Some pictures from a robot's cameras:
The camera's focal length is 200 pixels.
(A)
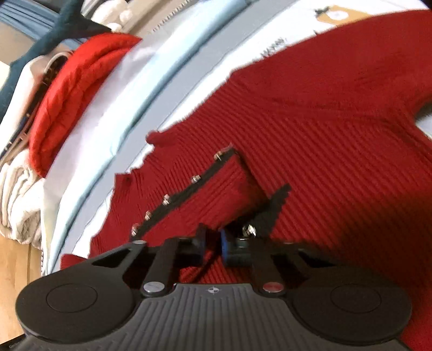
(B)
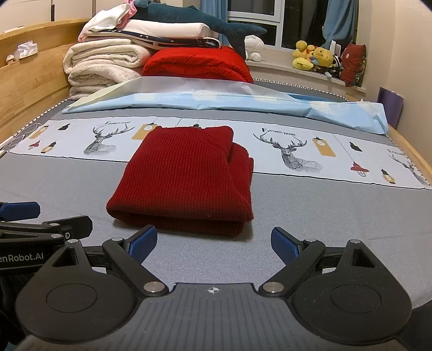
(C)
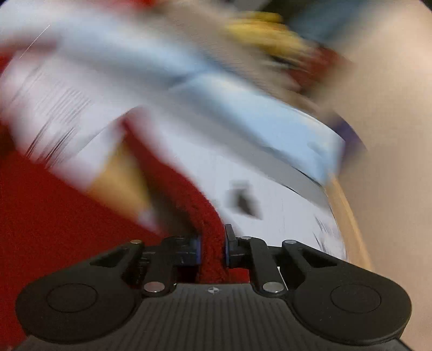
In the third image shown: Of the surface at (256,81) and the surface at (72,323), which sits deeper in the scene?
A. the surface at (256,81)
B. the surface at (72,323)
A.
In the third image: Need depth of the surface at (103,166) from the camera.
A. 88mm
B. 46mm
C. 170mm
C.
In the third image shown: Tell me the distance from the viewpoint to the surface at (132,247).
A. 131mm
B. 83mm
B.
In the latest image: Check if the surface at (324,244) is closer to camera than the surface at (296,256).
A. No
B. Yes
A.
